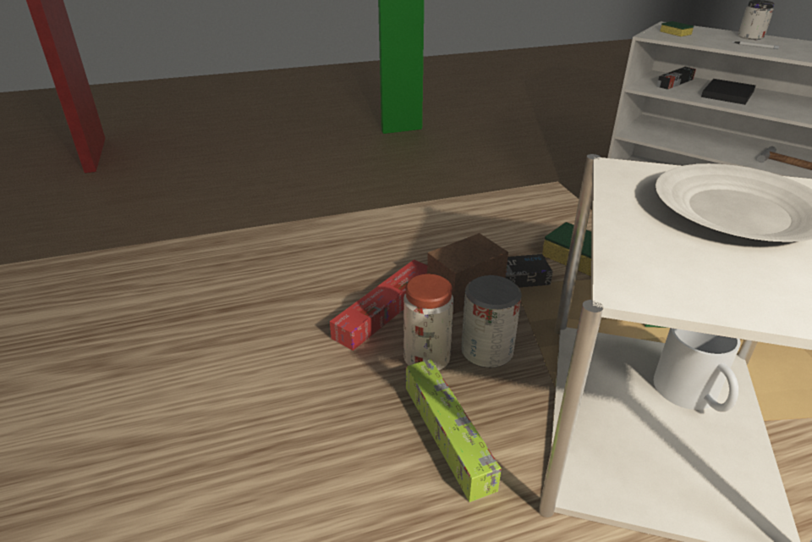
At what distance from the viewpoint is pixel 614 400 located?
747 millimetres

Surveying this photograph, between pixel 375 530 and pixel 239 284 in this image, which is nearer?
pixel 375 530

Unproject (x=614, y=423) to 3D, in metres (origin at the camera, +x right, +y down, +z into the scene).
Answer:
(0.255, 0.186, 0.718)

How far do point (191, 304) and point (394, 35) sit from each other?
282.4cm

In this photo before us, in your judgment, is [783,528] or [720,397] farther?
[720,397]

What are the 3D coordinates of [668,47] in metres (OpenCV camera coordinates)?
(1.003, -0.854, 2.240)

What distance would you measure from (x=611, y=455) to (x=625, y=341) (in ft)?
0.69

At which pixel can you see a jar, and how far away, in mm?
(428, 320), 745 mm

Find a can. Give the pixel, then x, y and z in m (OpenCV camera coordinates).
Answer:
[490,320], at (0.109, 0.064, 0.760)

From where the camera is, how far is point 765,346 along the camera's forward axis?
0.85m

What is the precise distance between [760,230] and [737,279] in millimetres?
94

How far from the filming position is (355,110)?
13.235ft

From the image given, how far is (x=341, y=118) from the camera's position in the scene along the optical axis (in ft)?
12.83

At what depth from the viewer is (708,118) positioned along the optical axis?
2271mm

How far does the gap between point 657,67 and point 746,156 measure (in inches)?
19.87

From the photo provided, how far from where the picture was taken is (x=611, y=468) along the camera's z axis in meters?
0.66

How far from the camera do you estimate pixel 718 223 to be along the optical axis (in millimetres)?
574

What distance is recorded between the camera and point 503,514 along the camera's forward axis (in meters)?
0.63

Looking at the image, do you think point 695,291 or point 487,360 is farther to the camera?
point 487,360
